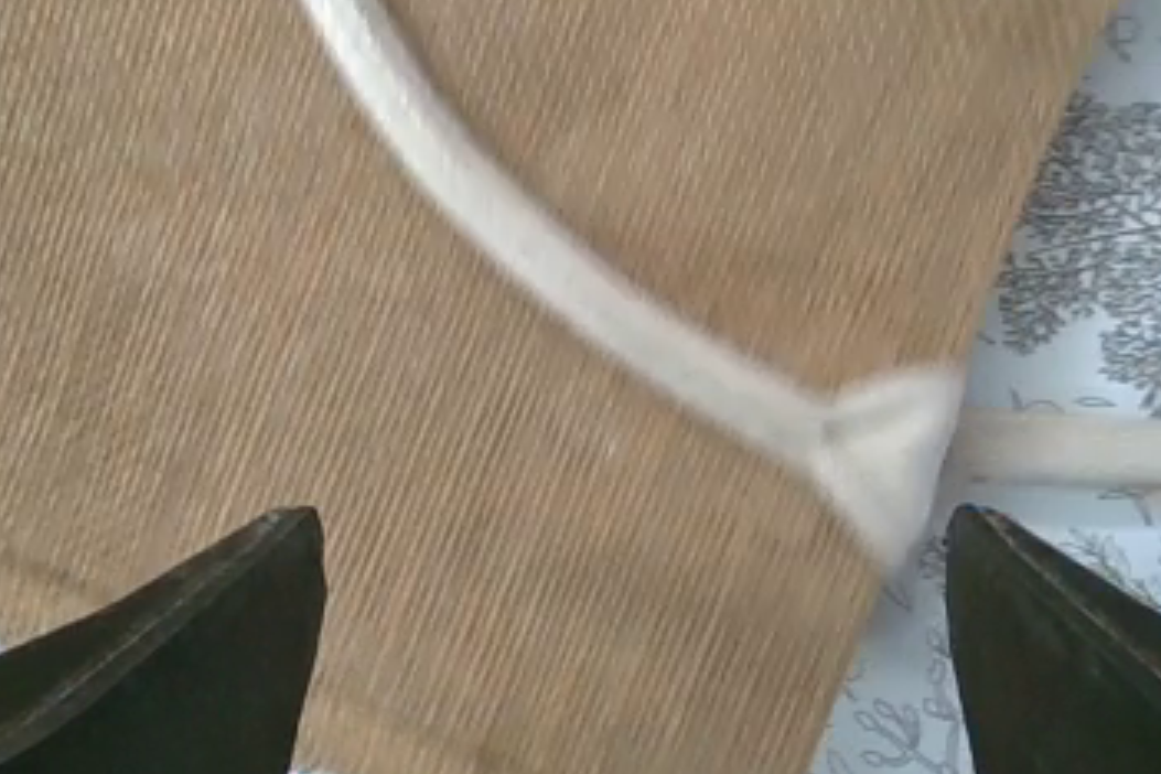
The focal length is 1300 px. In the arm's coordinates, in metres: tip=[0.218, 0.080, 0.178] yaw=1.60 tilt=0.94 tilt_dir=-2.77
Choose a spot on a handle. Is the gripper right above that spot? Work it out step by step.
Handle: at (501, 223)
Where the gripper would land: (819, 482)
Offset right in the picture ≈ -0.048 m
Offset up in the picture ≈ 0.043 m
Picture right, in the arm's axes = (cos(yaw), sin(yaw)) = (cos(1.60), sin(1.60)) = (-0.029, 1.000)
Picture up, in the arm's axes = (-sin(yaw), cos(yaw)) = (-1.000, -0.029)
Move = offset right * picture right + offset up * picture up = -0.048 * (-0.029, 1.000) + 0.043 * (-1.000, -0.029) = (-0.042, -0.049) m
New position = tip + move = (0.218, 0.080) + (-0.042, -0.049) = (0.176, 0.031) m
Length of the move = sqrt((-0.042)^2 + (-0.049)^2) = 0.065 m
Lined up (within 0.02 m)? 0.065 >= 0.02, so no
